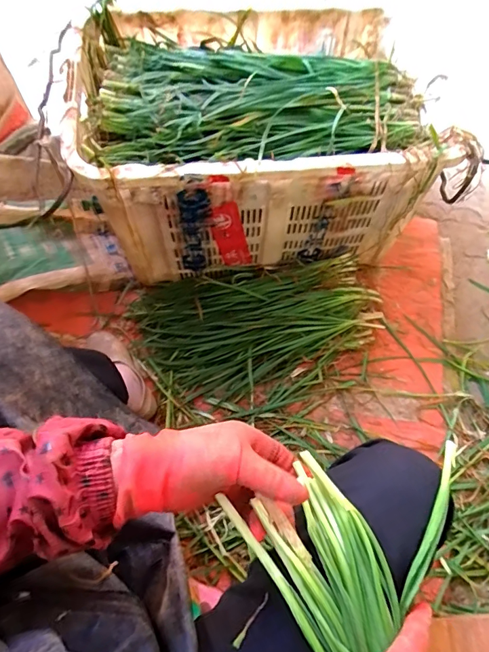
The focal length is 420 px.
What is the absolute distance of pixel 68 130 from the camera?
663 millimetres

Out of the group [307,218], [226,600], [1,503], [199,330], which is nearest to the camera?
[1,503]

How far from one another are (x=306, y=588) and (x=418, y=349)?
0.66 meters

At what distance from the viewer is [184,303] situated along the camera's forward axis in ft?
2.91

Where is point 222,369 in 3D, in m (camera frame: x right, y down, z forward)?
(-0.044, 0.089, 0.842)

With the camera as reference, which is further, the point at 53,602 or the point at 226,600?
the point at 226,600

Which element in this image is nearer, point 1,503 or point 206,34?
point 1,503

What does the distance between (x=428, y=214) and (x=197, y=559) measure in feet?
3.09

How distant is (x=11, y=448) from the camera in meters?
0.29

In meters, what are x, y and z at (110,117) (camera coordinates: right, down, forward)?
(-0.229, -0.357, 0.749)

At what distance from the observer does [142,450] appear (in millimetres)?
309

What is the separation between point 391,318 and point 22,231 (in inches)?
30.44

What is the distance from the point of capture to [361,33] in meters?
0.87

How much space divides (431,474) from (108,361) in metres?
0.54

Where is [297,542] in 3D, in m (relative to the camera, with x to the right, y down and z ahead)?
(0.041, 0.166, 0.311)

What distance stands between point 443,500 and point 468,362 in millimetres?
612

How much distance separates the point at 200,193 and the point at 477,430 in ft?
2.23

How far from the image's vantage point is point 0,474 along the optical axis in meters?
0.29

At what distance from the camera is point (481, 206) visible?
3.393 ft

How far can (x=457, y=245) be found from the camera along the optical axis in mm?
999

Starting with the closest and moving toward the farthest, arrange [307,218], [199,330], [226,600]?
[226,600], [307,218], [199,330]

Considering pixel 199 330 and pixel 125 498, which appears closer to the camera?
pixel 125 498

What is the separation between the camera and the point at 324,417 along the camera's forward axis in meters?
0.82
